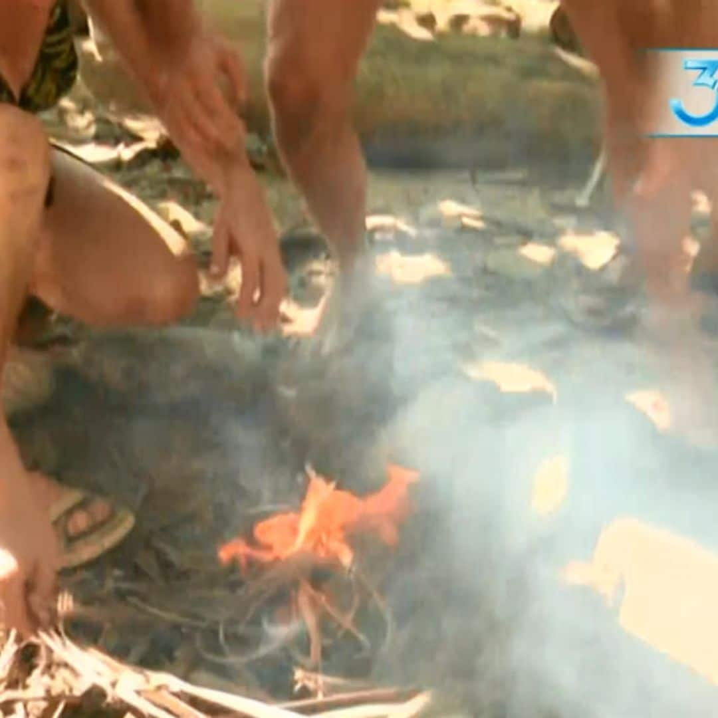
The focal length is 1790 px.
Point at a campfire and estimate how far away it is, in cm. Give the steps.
Pixel: (326, 542)
Edge pixels: (290, 607), (406, 469)
Apparent span = √((406 - 290)² + (607 - 469)²) = 180 px
Physical span ≈ 20.0 cm
Depth = focal length × physical span / apparent span = 1790 × 20.0 / 180 = 198.9 cm
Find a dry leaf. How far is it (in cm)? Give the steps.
Pixel: (511, 377)
Edge pixels: (464, 367), (555, 387)
Apparent span = √((555 - 464)² + (387 - 367)²) = 93 px
Physical span ≈ 10.4 cm
Depth = focal length × physical span / apparent span = 1790 × 10.4 / 93 = 200.2 cm
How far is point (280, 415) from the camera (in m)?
2.008
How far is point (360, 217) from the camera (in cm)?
200.1
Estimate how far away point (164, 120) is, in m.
1.973
